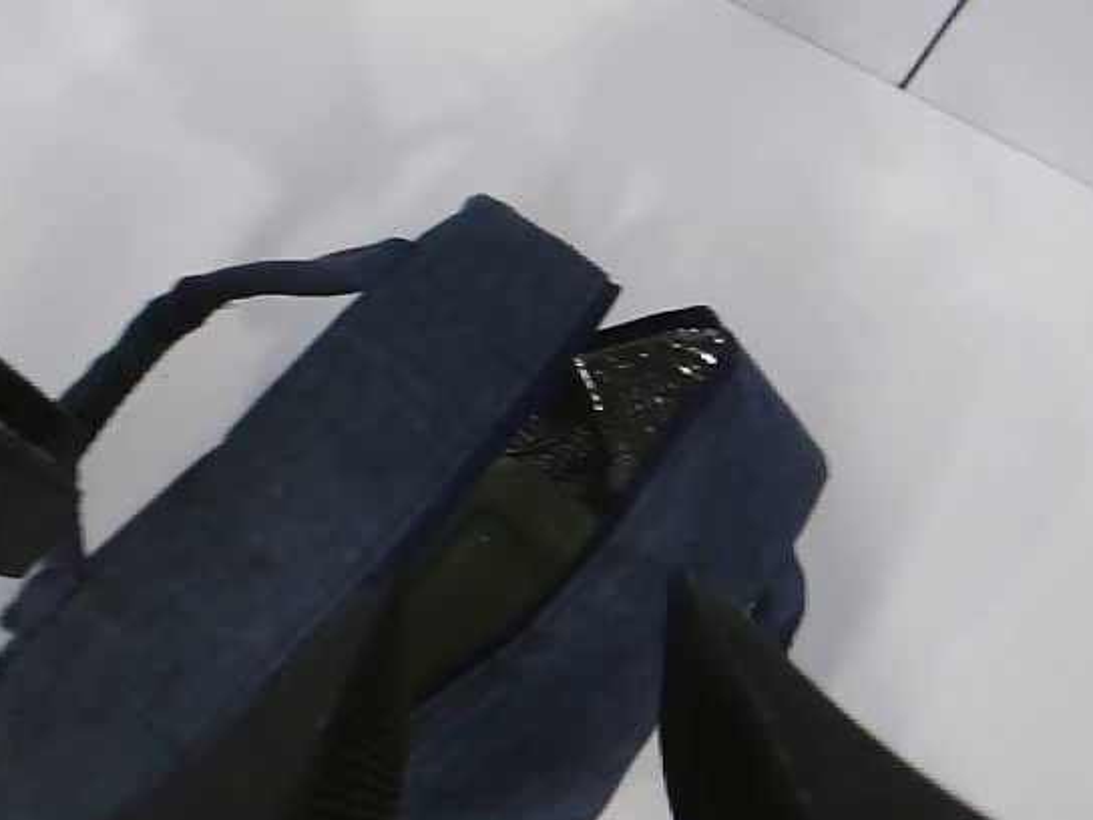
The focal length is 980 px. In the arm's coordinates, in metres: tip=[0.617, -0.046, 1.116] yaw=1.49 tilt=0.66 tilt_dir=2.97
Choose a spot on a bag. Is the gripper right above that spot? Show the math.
Bag: at (300, 565)
Spot straight below the gripper: (488, 665)
Offset right in the image: about -0.046 m
Offset up in the image: about 0.024 m
Image right, in the arm's axes = (cos(yaw), sin(yaw)) = (cos(1.49), sin(1.49)) = (0.081, 0.997)
Image up, in the arm's axes = (-sin(yaw), cos(yaw)) = (-0.997, 0.081)
Move = offset right * image right + offset up * image up = -0.046 * (0.081, 0.997) + 0.024 * (-0.997, 0.081) = (-0.028, -0.044) m
New position = tip + move = (0.617, -0.046) + (-0.028, -0.044) = (0.589, -0.090) m
Length of the move = sqrt((-0.028)^2 + (-0.044)^2) = 0.052 m
Lined up (within 0.02 m)? 0.052 >= 0.02, so no
